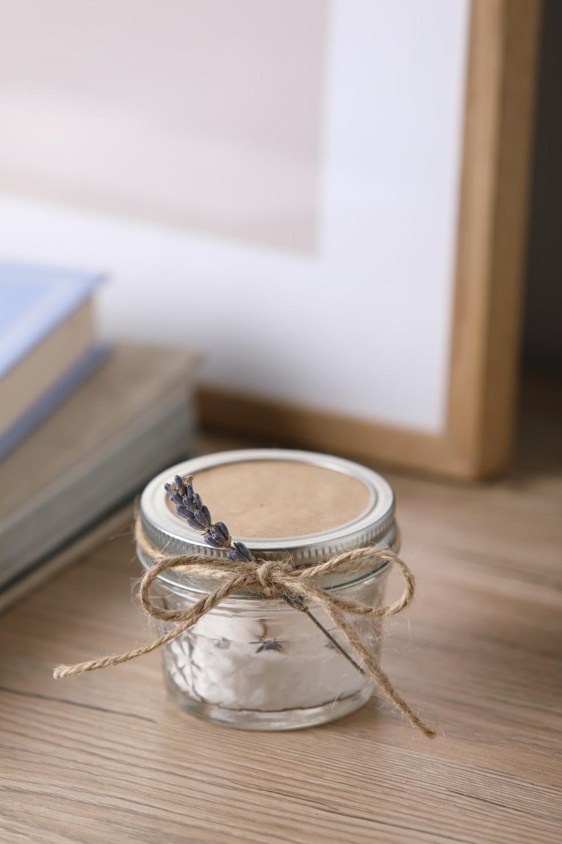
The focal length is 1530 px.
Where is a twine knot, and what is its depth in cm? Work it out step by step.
Pixel: (272, 587)
Edges: (57, 668), (400, 610)
Size in pixels = sqrt((400 - 57)**2 + (668 - 610)**2) = 348 px
True size ~ 9.4 cm
Distance = focal length * true size / size in pixels = 1530 * 9.4 / 348 = 41.3 cm
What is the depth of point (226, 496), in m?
0.45
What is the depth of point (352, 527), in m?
0.43
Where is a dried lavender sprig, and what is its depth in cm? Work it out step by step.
Pixel: (225, 541)
Edges: (164, 484), (363, 671)
Size in pixels = sqrt((363 - 164)**2 + (671 - 484)**2) = 273 px
True size ~ 7.4 cm
Distance = focal length * true size / size in pixels = 1530 * 7.4 / 273 = 41.5 cm
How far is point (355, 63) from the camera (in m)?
0.57
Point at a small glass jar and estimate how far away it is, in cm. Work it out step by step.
Pixel: (249, 626)
Edges: (254, 727), (287, 452)
Size in pixels = sqrt((287 - 254)**2 + (727 - 452)**2) = 277 px
True size ~ 7.9 cm
Distance = focal length * true size / size in pixels = 1530 * 7.9 / 277 = 43.6 cm
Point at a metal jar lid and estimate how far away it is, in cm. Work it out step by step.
Pixel: (269, 547)
Edges: (140, 509), (393, 514)
Size in pixels = sqrt((393 - 140)**2 + (514 - 509)**2) = 253 px
True size ~ 7.2 cm
Distance = focal length * true size / size in pixels = 1530 * 7.2 / 253 = 43.5 cm
